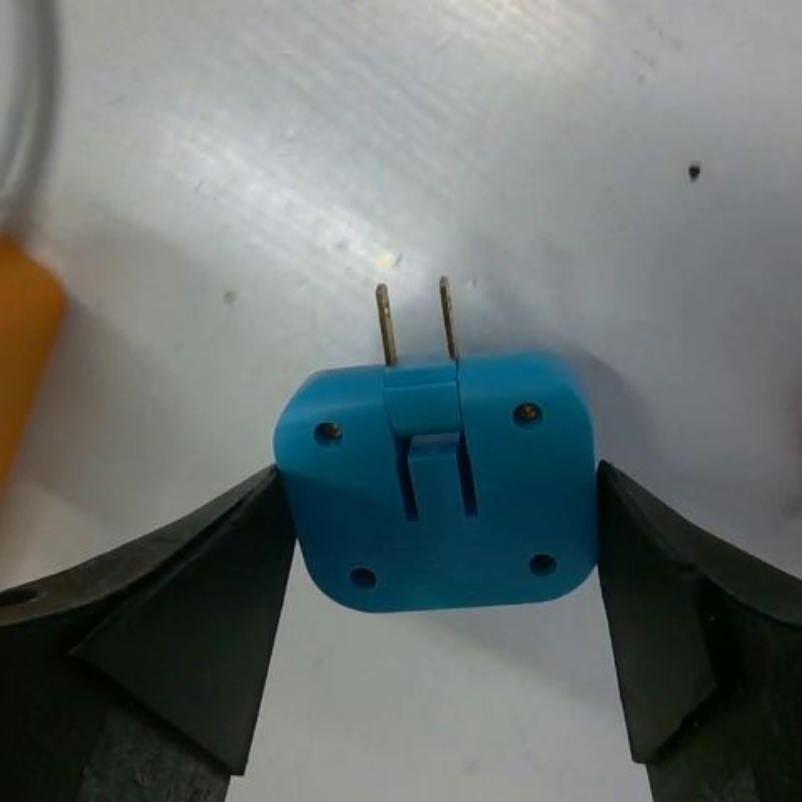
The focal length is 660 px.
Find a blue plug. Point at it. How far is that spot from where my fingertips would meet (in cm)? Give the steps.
Where the fingertips would meet: pixel (444, 479), depth ≈ 14.9 cm
Blue plug: pixel (438, 485), depth ≈ 13.2 cm
Forward = object depth - fingertip depth = 13.2 - 14.9 = -1.7 cm
Right of the fingertips ≈ 0.0 cm
Down from the fingertips ≈ -0.1 cm
Straight-line distance = sqrt(forward^2 + right^2 + down^2) = sqrt((-1.7)^2 + 0.0^2 + (-0.1)^2) = 1.7 cm
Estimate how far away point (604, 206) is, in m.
0.144
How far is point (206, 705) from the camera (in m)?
0.100
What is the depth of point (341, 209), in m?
0.155
